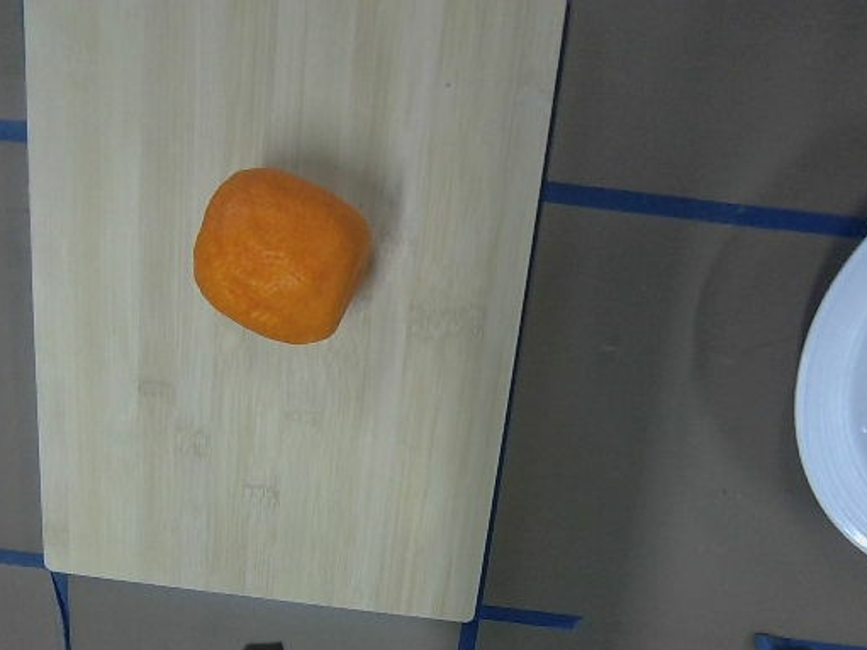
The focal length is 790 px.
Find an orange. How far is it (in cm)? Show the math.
Pixel: (282, 250)
Opposite edges: (204, 217), (354, 292)
Apparent size = √((354 - 204)² + (292 - 217)²) = 168 px
Actual size ≈ 6.8 cm
Depth = focal length × actual size / apparent size = 790 × 6.8 / 168 = 32.0 cm
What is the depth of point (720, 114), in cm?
36.4
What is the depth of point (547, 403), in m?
0.415
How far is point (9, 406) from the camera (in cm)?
42.1
